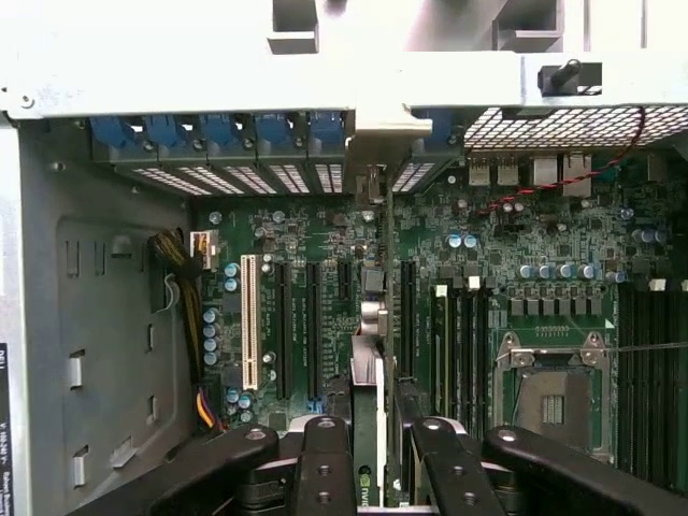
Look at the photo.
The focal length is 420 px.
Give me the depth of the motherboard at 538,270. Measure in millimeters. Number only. 272
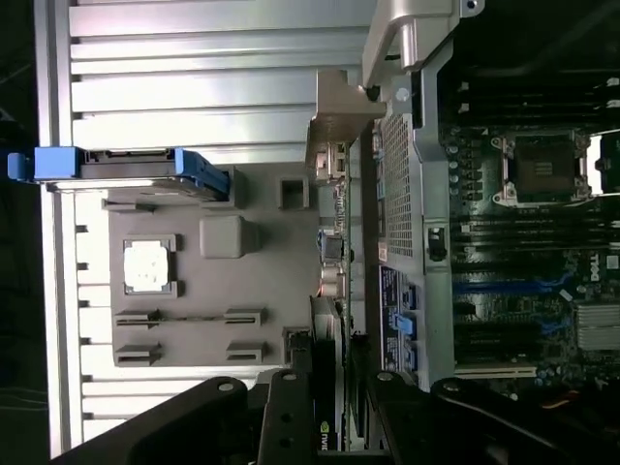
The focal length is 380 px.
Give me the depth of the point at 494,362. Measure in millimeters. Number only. 377
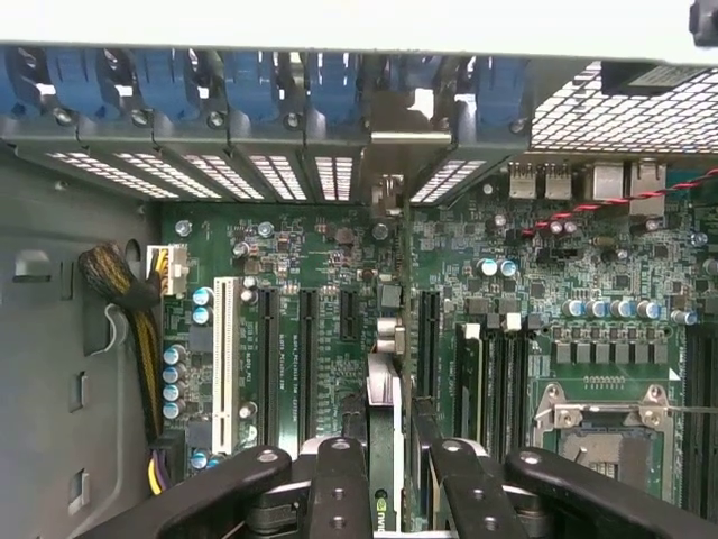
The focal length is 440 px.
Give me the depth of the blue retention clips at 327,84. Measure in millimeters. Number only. 105
